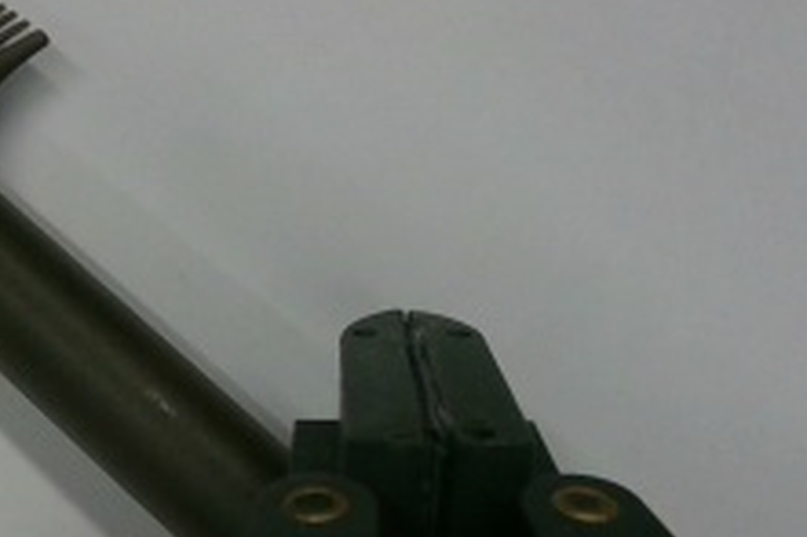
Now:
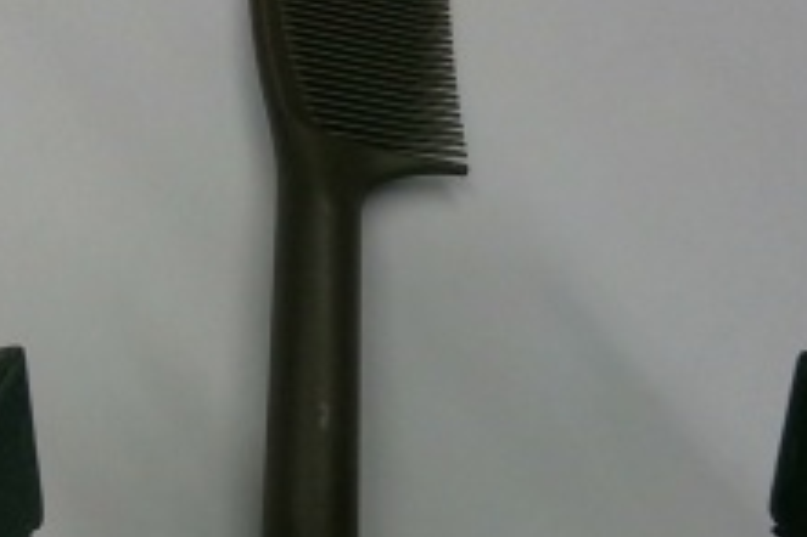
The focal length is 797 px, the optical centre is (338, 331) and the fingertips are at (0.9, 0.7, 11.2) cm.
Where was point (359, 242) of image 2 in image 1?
[5, 199]
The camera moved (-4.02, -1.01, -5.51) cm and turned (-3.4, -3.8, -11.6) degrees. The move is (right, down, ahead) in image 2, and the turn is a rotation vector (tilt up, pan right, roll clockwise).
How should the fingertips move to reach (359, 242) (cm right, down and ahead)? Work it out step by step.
In image 1: (5, 199)
Lens distortion: small
Corrected for the turn = (5, 199) rotated by (3.4, 3.8, 11.6) degrees = (98, 95)
Parallax in x = 98 - 359 = -261 px
Pixels from centre = 98 - 338 = -240 px
Depth = (focal length * move right - pixels from centre * move ahead) / parallax = (797 * (-4.02) - (-240) * (-5.51)) / (-261) = (-3203.94 - 1322.4) / (-261) = -4526.34 / (-261) = 17.3 cm
Right of the camera = (x - centre x) * depth / focal length = (359 - 338) * 17.3 / 797 = 0.5 cm
Down from the camera = (y - centre y) * depth / focal length = (242 - 331) * 17.3 / 797 = -1.9 cm
From the fingertips = (right, down, depth) - fingertips = (0.5, -1.9, 17.3) - (0.9, 0.7, 11.2) = (-0.4, -2.6, 6.1) cm
Between the fingers? no
